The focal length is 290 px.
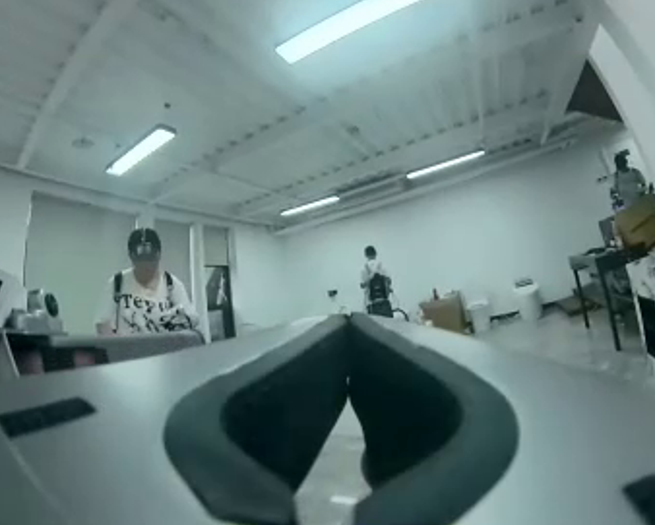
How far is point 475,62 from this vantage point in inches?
70.65

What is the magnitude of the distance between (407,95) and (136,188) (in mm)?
3678

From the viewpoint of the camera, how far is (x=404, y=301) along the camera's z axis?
16.263ft

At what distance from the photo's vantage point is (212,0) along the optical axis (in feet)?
3.978

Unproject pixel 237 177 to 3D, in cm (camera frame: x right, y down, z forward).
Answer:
(-125.2, -111.8, 379.7)

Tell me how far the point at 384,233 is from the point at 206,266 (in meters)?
3.138

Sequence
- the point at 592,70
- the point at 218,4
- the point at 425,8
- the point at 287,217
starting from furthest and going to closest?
the point at 287,217
the point at 592,70
the point at 425,8
the point at 218,4

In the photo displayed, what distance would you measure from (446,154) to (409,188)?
0.929 m

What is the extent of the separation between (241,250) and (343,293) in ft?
6.628

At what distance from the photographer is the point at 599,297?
2.360 m

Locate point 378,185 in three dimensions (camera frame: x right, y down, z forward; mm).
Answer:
(820, -1213, 4482)

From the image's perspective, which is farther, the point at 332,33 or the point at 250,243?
the point at 250,243

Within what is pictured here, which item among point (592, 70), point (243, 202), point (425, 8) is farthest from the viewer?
point (243, 202)

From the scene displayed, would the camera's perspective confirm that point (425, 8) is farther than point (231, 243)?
No

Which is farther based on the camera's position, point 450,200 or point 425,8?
point 450,200

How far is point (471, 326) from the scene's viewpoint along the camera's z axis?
424.4cm

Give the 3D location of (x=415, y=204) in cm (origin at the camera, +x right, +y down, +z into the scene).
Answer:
(150.0, -94.4, 475.4)

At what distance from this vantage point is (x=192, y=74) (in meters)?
1.819

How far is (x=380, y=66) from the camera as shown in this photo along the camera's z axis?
204.0 centimetres

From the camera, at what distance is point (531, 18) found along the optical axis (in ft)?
4.710

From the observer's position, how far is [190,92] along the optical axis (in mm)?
2012

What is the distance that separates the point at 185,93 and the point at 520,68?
325.6cm

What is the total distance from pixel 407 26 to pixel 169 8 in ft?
5.445
